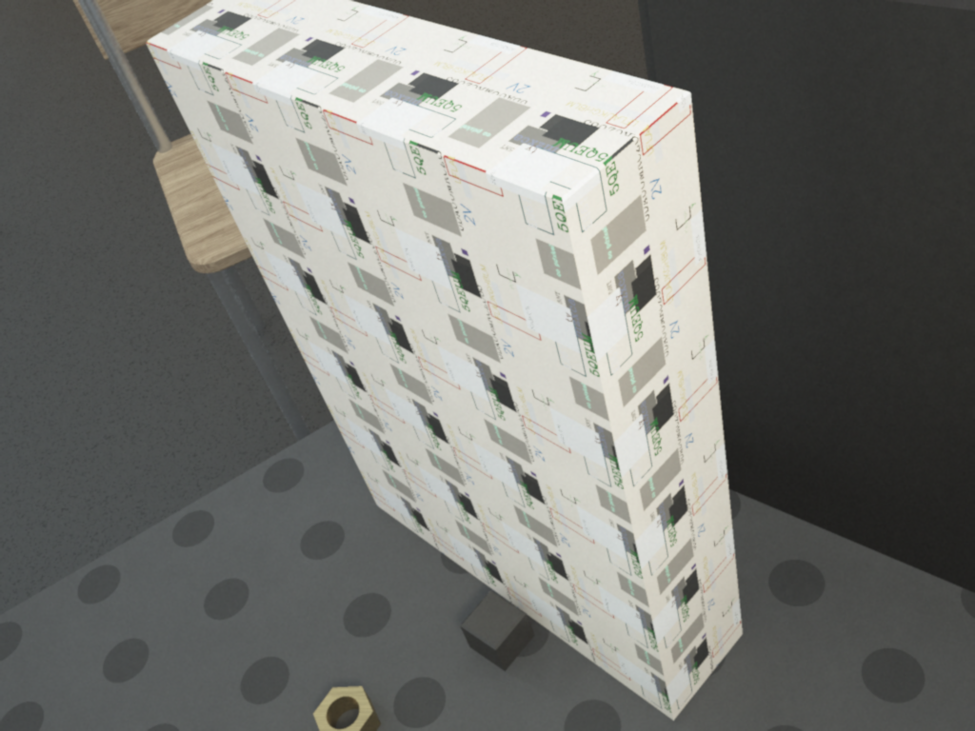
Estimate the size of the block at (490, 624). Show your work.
Actual span ≈ 3.0 cm
Opposite edges: (473, 610), (522, 650)
Apparent span = √((522 - 473)² + (650 - 610)²) = 63 px
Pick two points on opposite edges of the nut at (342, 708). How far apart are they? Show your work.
Actual span ≈ 2.8 cm
Opposite edges: (317, 708), (373, 708)
Apparent span = 373 - 317 = 56 px
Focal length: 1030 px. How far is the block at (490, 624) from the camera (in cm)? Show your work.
Distance = focal length · actual span / apparent span = 1030 · 3.0 / 63 = 49.0 cm
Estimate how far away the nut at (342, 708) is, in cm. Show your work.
Distance = focal length · actual span / apparent span = 1030 · 2.8 / 56 = 51.5 cm
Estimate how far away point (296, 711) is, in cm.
50.2
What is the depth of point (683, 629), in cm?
42.3
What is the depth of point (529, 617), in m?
0.510
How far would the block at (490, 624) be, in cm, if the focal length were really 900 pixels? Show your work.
Distance = focal length · actual span / apparent span = 900 · 3.0 / 63 = 42.9 cm
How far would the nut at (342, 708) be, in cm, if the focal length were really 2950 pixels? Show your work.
Distance = focal length · actual span / apparent span = 2950 · 2.8 / 56 = 147.5 cm
